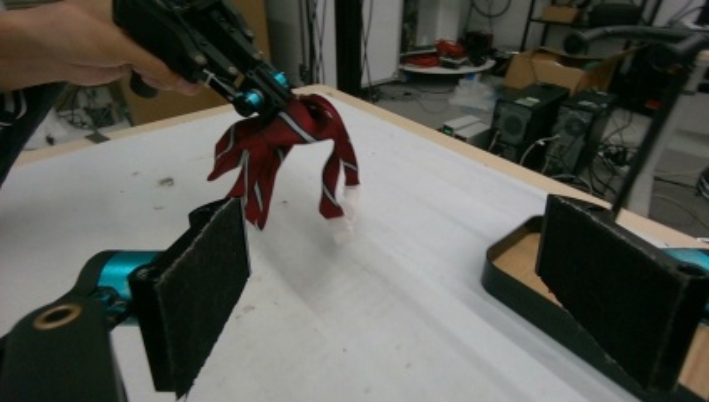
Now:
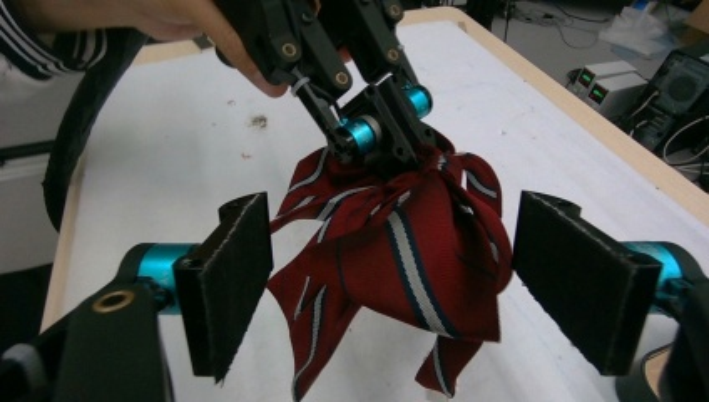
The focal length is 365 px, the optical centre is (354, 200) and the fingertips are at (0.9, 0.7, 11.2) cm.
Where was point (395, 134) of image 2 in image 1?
[272, 95]
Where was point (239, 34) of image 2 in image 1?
[163, 59]
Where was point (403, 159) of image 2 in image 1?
[279, 106]
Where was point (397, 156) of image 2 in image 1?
[276, 105]
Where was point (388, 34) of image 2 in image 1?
[250, 45]
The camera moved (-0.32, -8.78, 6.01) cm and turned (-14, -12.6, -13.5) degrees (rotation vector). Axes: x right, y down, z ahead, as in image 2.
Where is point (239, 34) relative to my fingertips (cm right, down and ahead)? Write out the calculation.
Match in image 1: (163, 59)
Lens distortion: small
Corrected for the turn = (163, 59) rotated by (14, 12.6, 13.5) degrees = (286, -75)
Disparity in y = -75 - 34 = -109 px
Pixels from centre = -75 - 200 = -275 px
Depth = (focal length * move down - pixels from centre * move ahead) / disparity = (365 * (-8.78) - (-275) * 6.01) / (-109) = (-3204.7 - (-1652.75)) / (-109) = -1551.95 / (-109) = 14.2 cm
Right of the camera = (x - centre x) * depth / focal length = (239 - 354) * 14.2 / 365 = -4.5 cm
Down from the camera = (y - centre y) * depth / focal length = (34 - 200) * 14.2 / 365 = -6.5 cm
Offset = (right, down, depth) - fingertips = (-4.5, -6.5, 14.2) - (0.9, 0.7, 11.2) = (-5.4, -7.2, 3.0) cm
Would the fingertips close on that exact spot? no
